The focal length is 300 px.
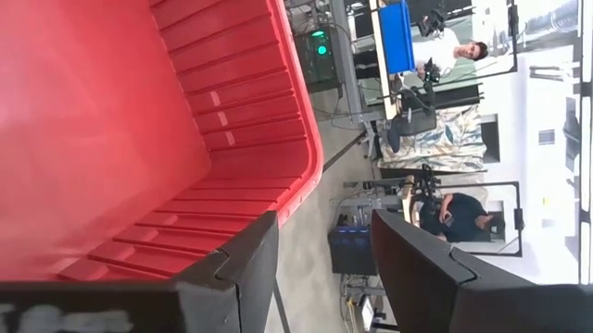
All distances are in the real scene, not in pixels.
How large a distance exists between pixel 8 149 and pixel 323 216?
309.9cm

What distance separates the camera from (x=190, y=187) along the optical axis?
18.68 inches

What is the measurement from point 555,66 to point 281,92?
4226 mm

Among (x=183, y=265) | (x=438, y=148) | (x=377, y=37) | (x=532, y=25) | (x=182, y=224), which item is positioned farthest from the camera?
(x=438, y=148)

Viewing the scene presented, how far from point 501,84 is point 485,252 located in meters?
2.035

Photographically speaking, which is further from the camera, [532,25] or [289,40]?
[532,25]

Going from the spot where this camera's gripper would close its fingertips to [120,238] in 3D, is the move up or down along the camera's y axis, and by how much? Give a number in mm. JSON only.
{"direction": "down", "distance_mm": 65}

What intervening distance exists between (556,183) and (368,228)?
226.3cm

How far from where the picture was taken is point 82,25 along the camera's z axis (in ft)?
1.174

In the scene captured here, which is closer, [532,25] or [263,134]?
[263,134]

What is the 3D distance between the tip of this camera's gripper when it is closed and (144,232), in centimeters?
32.1

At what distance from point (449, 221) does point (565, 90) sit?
1.908 meters

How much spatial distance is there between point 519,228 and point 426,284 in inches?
170.46

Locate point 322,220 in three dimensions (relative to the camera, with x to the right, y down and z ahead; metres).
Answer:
(0.269, 0.569, 3.256)

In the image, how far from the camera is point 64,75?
33.9cm

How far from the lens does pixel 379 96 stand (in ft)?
9.138

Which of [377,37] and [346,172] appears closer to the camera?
[377,37]

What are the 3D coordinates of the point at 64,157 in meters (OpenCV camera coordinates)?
(-0.261, -0.012, 0.332)

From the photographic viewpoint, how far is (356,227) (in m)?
3.349

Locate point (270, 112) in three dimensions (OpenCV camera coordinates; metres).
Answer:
(-0.040, -0.081, 0.434)

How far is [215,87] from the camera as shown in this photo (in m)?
0.450

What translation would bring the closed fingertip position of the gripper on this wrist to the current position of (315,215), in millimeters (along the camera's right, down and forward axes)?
(169, 466, 2991)

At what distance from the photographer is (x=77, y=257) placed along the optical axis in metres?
0.332

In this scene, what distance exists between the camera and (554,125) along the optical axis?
3.363 m

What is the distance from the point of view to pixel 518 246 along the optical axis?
3578mm

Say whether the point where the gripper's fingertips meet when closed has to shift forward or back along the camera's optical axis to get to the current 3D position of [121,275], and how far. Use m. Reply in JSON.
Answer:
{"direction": "forward", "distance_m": 0.169}

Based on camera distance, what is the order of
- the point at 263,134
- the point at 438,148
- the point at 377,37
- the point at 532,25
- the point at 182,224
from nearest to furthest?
the point at 182,224
the point at 263,134
the point at 377,37
the point at 532,25
the point at 438,148
